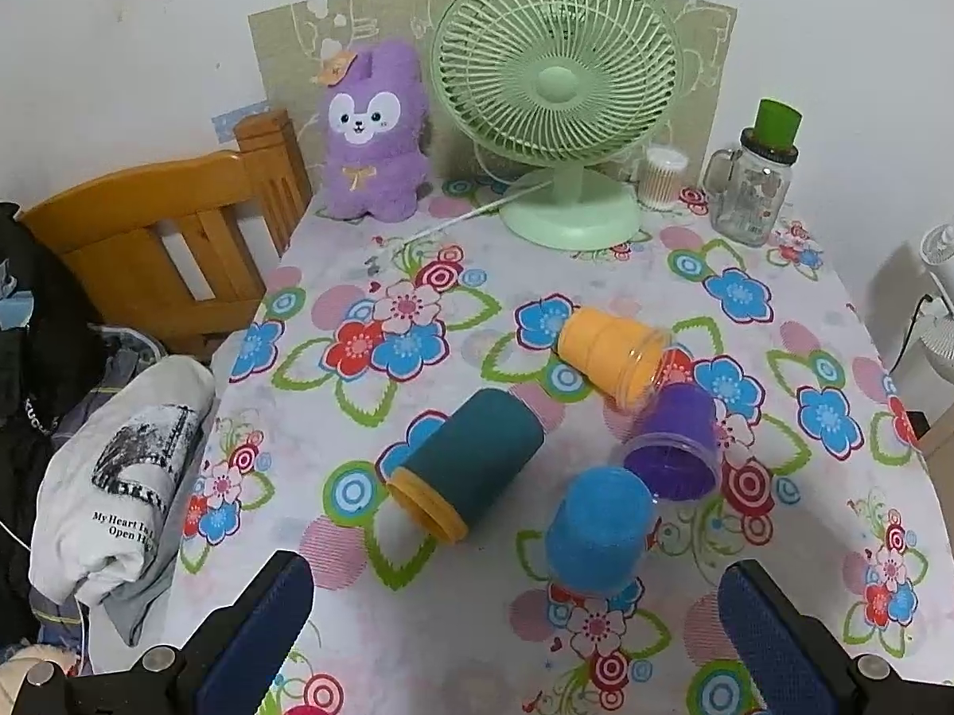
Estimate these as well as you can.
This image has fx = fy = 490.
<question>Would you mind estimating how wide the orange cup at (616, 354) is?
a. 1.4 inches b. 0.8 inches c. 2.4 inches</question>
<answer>c</answer>
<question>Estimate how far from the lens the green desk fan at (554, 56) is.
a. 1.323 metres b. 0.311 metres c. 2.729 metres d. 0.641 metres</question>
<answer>b</answer>
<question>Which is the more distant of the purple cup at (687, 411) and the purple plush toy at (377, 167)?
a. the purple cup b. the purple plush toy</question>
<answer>b</answer>
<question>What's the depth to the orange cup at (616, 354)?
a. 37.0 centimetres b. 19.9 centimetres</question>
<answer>a</answer>
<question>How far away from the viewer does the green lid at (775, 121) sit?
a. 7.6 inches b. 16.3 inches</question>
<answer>b</answer>
